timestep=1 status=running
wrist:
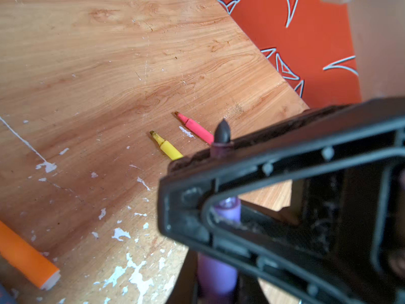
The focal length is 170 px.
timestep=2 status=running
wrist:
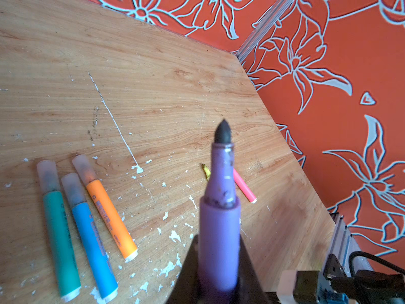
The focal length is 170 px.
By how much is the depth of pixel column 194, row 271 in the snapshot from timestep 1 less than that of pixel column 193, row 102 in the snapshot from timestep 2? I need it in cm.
34.5 centimetres.
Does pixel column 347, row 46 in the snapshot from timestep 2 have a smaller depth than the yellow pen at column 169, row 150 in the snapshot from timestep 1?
No.
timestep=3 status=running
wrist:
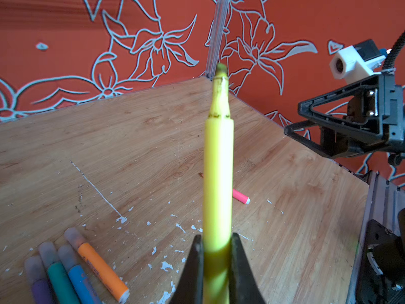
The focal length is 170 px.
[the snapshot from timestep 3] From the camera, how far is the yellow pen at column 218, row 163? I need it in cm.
8.3 centimetres.
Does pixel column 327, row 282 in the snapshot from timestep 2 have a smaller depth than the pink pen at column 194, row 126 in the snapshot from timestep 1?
Yes.
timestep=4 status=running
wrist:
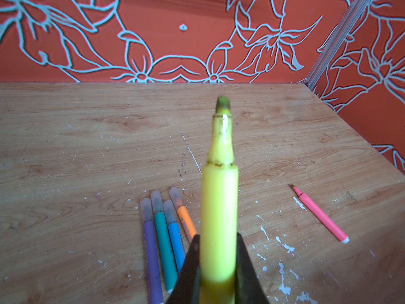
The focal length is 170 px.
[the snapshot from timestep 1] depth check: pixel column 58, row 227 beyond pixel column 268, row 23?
No.
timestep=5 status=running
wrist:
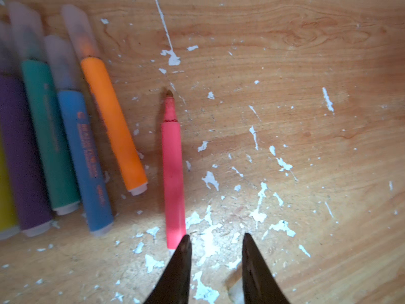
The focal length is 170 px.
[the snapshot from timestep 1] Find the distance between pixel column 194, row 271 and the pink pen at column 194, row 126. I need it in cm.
23.3 centimetres.
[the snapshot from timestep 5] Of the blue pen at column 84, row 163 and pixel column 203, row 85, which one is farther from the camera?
Pixel column 203, row 85.
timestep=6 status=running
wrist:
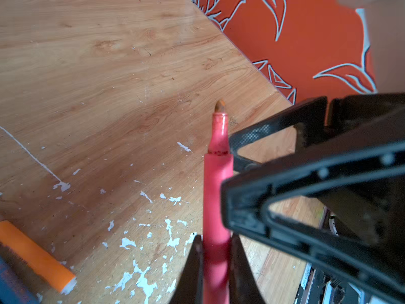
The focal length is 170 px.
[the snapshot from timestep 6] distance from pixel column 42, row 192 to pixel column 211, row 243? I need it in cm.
24.5 centimetres.
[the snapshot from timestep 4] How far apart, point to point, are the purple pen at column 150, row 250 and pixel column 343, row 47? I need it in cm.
85.0 centimetres.
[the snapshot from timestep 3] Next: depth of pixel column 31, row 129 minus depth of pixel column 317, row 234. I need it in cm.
7.1 centimetres.
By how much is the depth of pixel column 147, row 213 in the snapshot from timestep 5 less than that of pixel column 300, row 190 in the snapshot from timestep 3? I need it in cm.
26.9 centimetres.
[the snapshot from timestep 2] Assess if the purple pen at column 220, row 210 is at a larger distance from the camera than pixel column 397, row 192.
No.
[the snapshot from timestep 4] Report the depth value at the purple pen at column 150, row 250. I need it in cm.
23.9 centimetres.
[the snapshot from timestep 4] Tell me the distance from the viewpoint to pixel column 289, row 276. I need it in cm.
25.4 centimetres.
